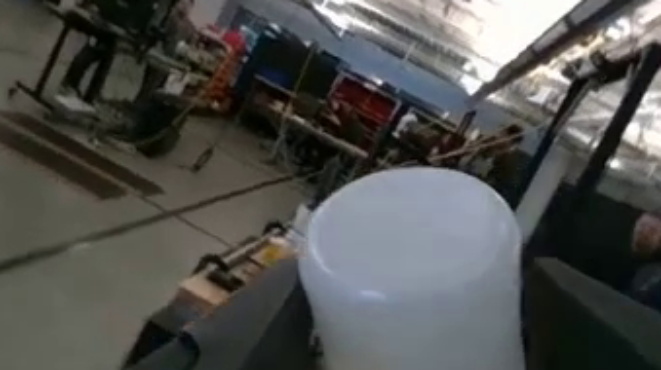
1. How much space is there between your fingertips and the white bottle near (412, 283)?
2.5 centimetres
